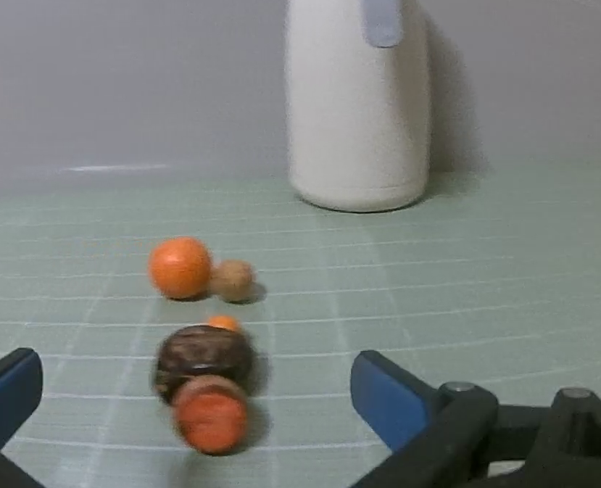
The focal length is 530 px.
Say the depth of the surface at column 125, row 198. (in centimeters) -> approximately 52.0 centimeters
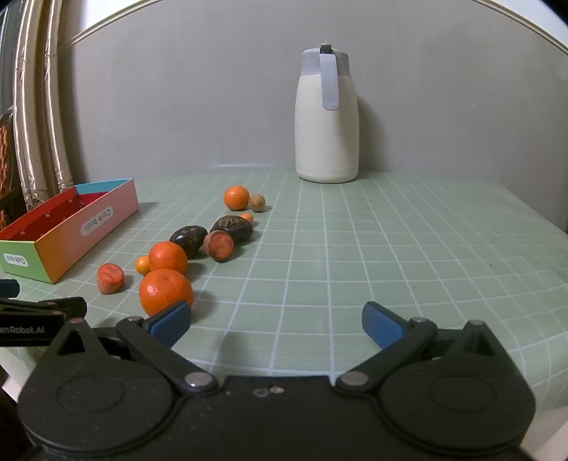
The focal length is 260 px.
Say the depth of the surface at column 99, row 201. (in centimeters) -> approximately 32.5 centimeters
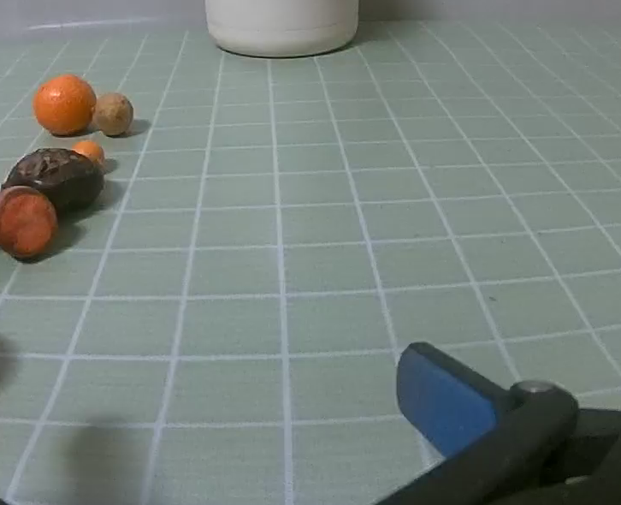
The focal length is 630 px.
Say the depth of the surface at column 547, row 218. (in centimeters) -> approximately 29.2 centimeters
